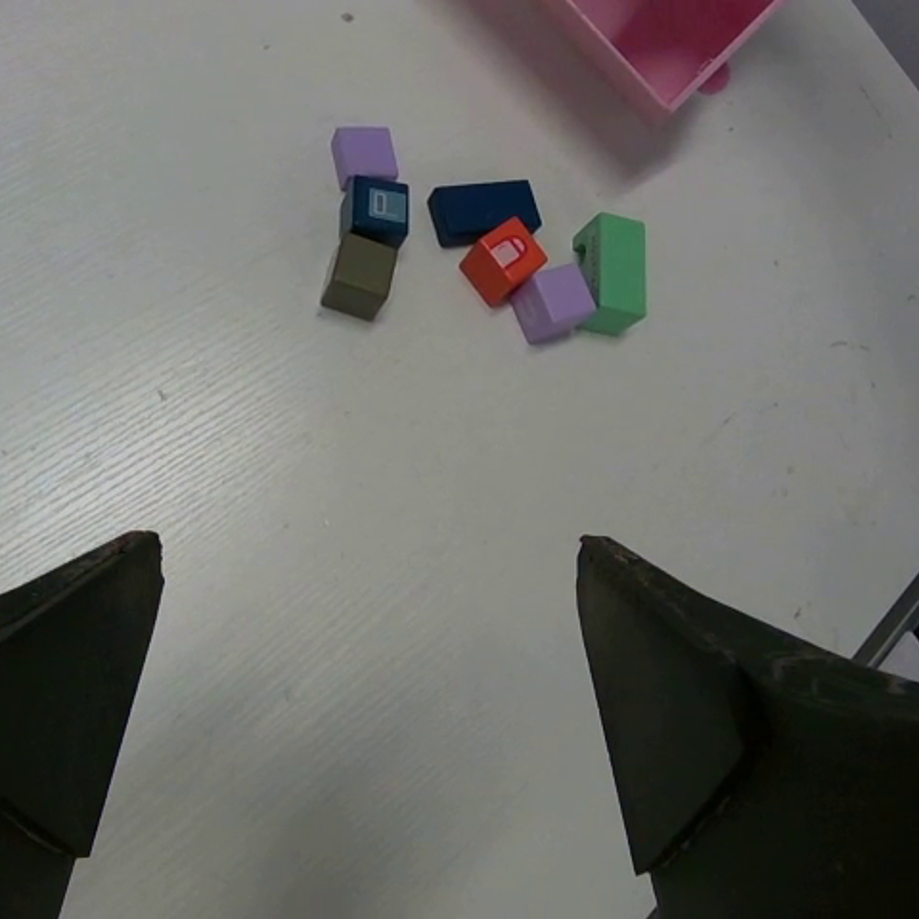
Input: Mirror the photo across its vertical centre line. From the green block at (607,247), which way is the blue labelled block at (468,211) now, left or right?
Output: Right.
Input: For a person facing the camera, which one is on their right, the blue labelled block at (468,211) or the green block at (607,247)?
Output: The blue labelled block.
